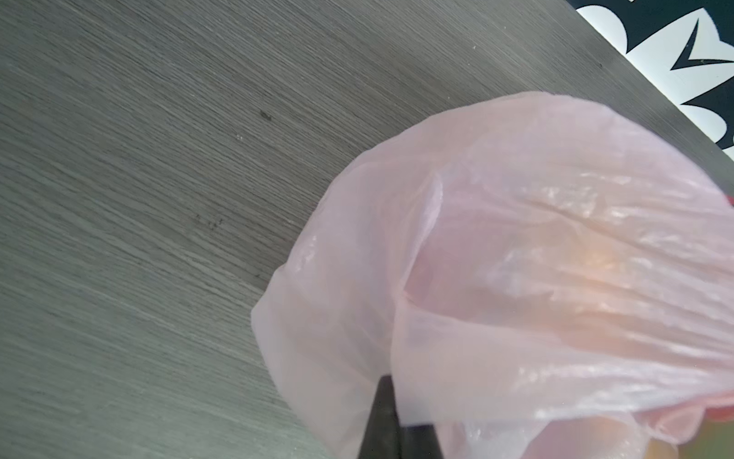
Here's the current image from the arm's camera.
Pick the nearer of the spot at pixel (491, 4) and the spot at pixel (309, 141). Answer in a sentence.
When the spot at pixel (491, 4) and the spot at pixel (309, 141) are compared by distance to the camera, the closer is the spot at pixel (309, 141).
Can you tell how far the spot at pixel (135, 280) is from the camera? Answer in a sentence.
Measured from the camera, the spot at pixel (135, 280) is 8 inches away.
Where along the depth axis is the spot at pixel (226, 377), counting from the camera? Answer in a sentence.
The image puts the spot at pixel (226, 377) at a depth of 8 inches.
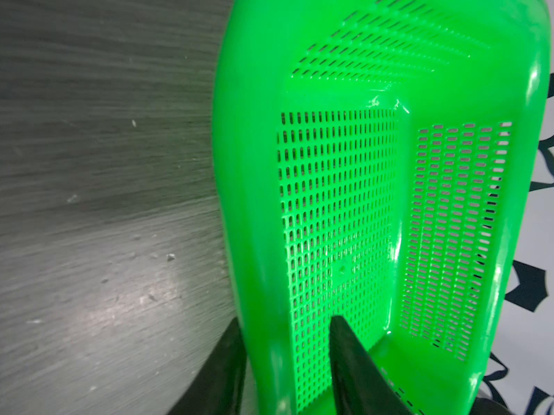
Pick the nearer of the spot at pixel (388, 31) and the spot at pixel (339, 319). Answer in a sentence.
When the spot at pixel (388, 31) and the spot at pixel (339, 319) are compared by distance to the camera, the closer is the spot at pixel (339, 319).
Can you tell how far the spot at pixel (515, 240) is from the camera? Answer in a sentence.
Measured from the camera, the spot at pixel (515, 240) is 8 inches away.
Where along the depth axis is the spot at pixel (442, 73), counting from the camera? Answer in a sentence.
The image puts the spot at pixel (442, 73) at a depth of 7 inches.
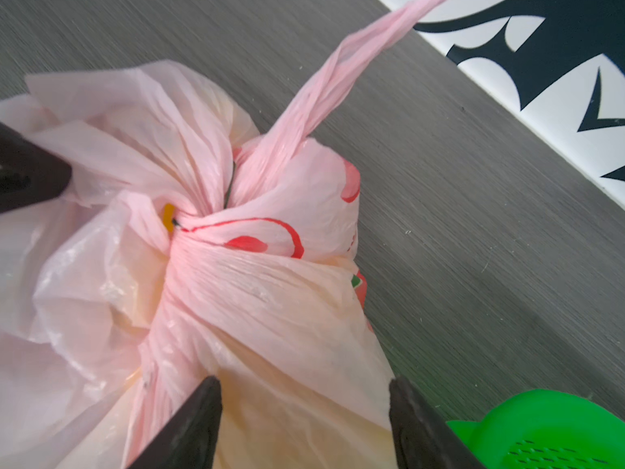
Pick the nearer of the spot at pixel (486, 144) and the spot at pixel (61, 298). Answer in a sentence.
When the spot at pixel (486, 144) and the spot at pixel (61, 298) are compared by distance to the camera, the closer is the spot at pixel (61, 298).
Can you tell how far the spot at pixel (615, 252) is from the camera? Answer in a sentence.
Measured from the camera, the spot at pixel (615, 252) is 12 inches away.
Where along the depth axis is the spot at pixel (265, 156), counting from the camera? Answer in a sentence.
The image puts the spot at pixel (265, 156) at a depth of 5 inches.
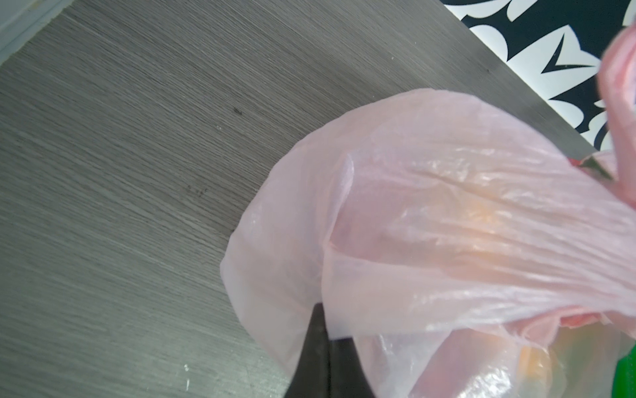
Pick the nearer of the spot at pixel (238, 119) and the spot at pixel (399, 66). Answer in a sentence.
When the spot at pixel (238, 119) and the spot at pixel (399, 66) are compared by distance to the camera, the closer is the spot at pixel (238, 119).
Can you tell how far the spot at pixel (108, 89) is from the camera? Answer in a sentence.
Measured from the camera, the spot at pixel (108, 89) is 7 inches away.
Where along the depth axis is the spot at pixel (554, 70), counting from the camera? Answer in a sentence.
The image puts the spot at pixel (554, 70) at a depth of 16 inches.
